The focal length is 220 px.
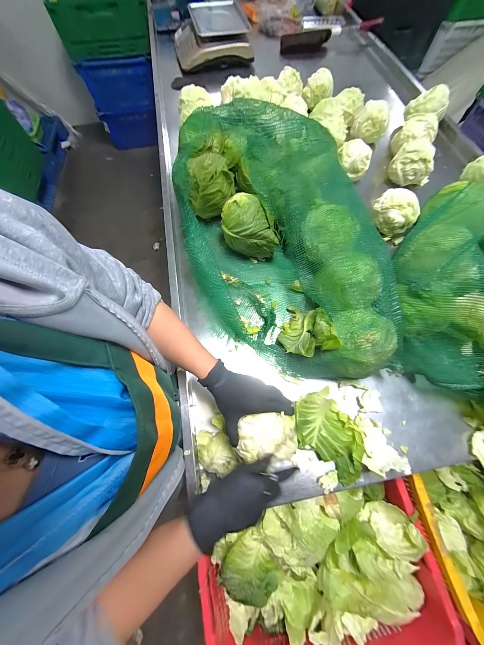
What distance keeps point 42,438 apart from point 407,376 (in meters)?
0.68

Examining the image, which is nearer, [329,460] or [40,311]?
[40,311]

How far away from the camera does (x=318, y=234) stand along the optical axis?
1.835 ft

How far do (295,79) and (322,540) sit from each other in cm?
159.8

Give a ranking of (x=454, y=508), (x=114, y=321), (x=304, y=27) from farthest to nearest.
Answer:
(x=304, y=27) > (x=454, y=508) > (x=114, y=321)

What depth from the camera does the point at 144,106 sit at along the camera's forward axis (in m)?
1.99

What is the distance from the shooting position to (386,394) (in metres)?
0.54

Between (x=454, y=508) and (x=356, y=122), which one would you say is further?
(x=356, y=122)

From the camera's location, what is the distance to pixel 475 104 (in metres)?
1.60

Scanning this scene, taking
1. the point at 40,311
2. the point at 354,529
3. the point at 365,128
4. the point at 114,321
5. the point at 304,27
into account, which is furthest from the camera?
the point at 304,27

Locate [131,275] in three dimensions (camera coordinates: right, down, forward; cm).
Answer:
(-16.8, -7.2, 33.9)

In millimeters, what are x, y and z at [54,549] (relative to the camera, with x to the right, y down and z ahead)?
(-144, 174, 171)

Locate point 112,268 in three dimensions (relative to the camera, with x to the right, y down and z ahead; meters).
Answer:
(-0.178, -0.074, 0.305)

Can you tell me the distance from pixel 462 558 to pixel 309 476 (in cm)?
61.5

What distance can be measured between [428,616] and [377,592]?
0.17 metres

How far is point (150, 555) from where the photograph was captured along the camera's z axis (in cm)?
28.3

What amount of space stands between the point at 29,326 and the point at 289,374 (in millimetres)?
484

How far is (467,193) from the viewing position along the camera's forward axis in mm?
573

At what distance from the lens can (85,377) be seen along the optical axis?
0.685 feet

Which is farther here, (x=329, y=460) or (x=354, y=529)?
(x=354, y=529)

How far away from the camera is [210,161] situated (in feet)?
1.97

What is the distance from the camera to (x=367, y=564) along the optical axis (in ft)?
1.90

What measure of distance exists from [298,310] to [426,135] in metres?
0.82
